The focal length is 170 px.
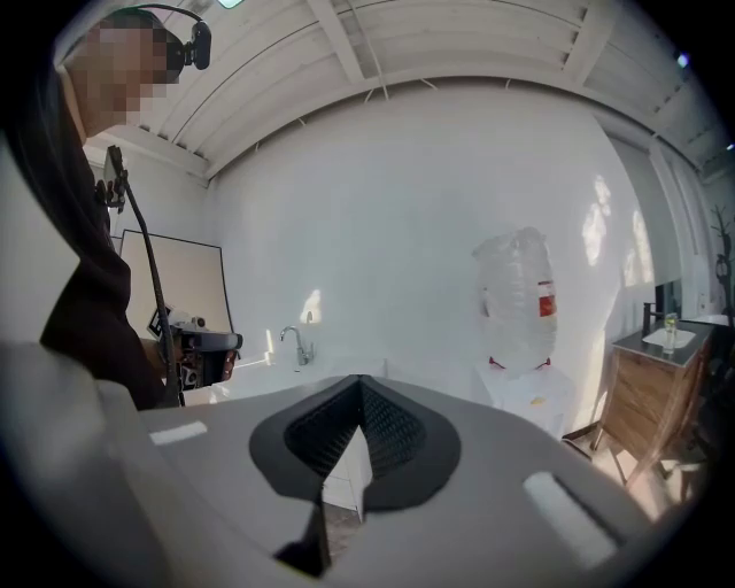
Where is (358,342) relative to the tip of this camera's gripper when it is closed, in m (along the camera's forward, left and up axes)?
(0.876, 0.023, -0.256)

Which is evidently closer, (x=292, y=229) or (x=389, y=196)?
(x=389, y=196)

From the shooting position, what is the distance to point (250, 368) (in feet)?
3.274

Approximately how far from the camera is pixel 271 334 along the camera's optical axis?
1193mm

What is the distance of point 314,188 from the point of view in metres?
1.090

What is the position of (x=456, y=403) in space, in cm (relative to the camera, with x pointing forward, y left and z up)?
(6.7, -4.3, -5.4)

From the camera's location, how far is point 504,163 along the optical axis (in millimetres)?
720

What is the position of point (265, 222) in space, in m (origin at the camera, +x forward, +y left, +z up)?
(1.222, 0.780, 0.537)

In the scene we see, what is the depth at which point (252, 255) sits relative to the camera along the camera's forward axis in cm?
126.6

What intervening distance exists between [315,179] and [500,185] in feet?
3.873

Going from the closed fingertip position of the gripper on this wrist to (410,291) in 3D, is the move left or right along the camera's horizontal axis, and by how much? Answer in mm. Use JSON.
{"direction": "right", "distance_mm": 252}

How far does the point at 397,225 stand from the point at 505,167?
0.768 m

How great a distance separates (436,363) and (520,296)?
1.890 ft

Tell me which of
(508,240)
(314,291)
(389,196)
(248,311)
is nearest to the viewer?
(508,240)

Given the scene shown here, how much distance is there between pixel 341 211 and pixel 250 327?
1.153m

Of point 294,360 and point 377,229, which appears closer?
point 377,229

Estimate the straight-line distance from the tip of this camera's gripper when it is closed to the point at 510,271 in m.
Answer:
0.560

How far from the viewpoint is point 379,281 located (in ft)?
3.107

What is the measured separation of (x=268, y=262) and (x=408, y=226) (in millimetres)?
1019

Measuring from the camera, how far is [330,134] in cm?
106.7

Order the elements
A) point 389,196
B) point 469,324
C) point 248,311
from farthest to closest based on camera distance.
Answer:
point 248,311
point 389,196
point 469,324

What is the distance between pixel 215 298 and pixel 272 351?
74.9 cm

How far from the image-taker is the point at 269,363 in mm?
1118

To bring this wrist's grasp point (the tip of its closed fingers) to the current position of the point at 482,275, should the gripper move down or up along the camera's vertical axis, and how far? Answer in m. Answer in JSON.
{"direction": "up", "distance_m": 0.103}

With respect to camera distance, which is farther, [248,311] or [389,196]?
[248,311]

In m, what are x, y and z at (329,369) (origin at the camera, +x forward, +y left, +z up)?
(0.962, 0.207, -0.471)

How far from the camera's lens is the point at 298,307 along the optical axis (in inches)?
43.94
